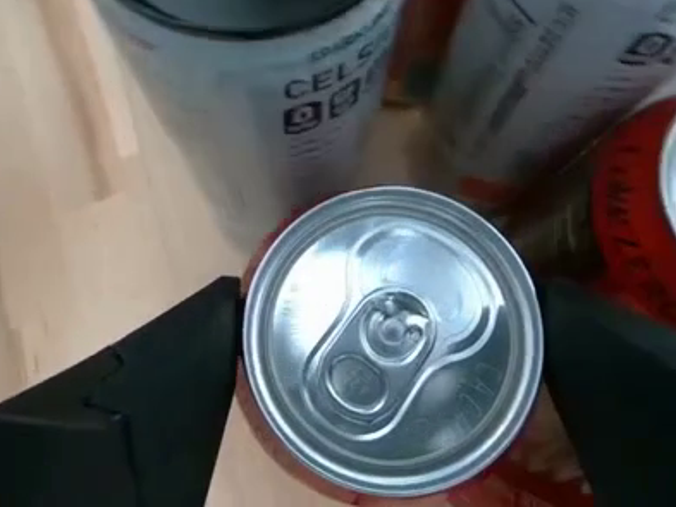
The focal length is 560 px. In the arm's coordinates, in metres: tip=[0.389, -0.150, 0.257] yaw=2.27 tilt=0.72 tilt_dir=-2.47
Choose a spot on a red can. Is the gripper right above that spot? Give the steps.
Red can: at (387, 339)
Spot straight below the gripper: (394, 295)
Offset right in the image ≈ -0.002 m
Offset up in the image ≈ -0.009 m
Image right, in the arm's axes = (cos(yaw), sin(yaw)) = (cos(2.27), sin(2.27)) = (-0.644, 0.765)
Image up, in the arm's axes = (-sin(yaw), cos(yaw)) = (-0.765, -0.644)
Move = offset right * image right + offset up * image up = -0.002 * (-0.644, 0.765) + (-0.009) * (-0.765, -0.644) = (0.008, 0.004) m
Target = tip + move = (0.389, -0.150) + (0.008, 0.004) = (0.397, -0.146) m
Length of the move = sqrt(0.008^2 + 0.004^2) = 0.009 m
Lined up (within 0.02 m)? 0.009 < 0.02, so yes
